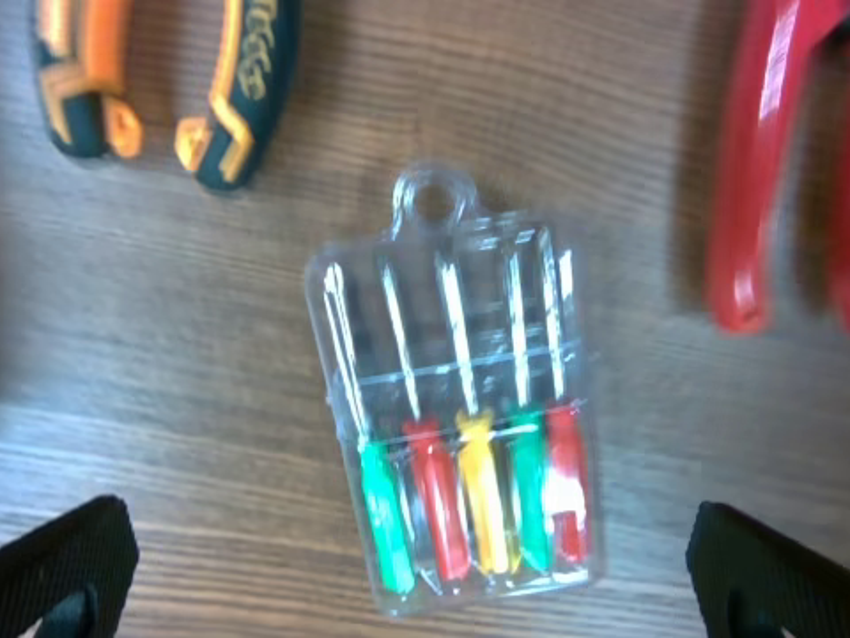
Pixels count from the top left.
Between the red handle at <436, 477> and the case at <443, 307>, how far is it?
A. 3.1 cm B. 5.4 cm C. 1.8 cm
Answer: B
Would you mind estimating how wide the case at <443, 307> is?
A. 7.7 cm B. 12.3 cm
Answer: A
